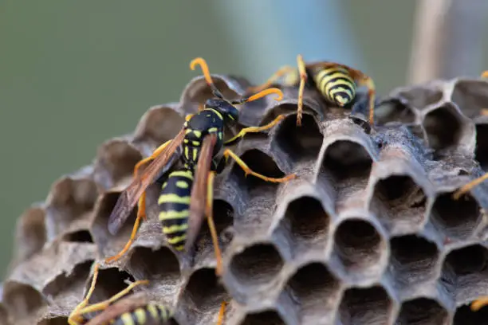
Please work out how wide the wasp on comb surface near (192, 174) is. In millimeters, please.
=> 13 mm
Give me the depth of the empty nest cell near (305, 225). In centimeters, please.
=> 8.8 cm
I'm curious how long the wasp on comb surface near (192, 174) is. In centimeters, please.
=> 2.3 cm
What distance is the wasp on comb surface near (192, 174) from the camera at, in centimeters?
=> 9.0 cm
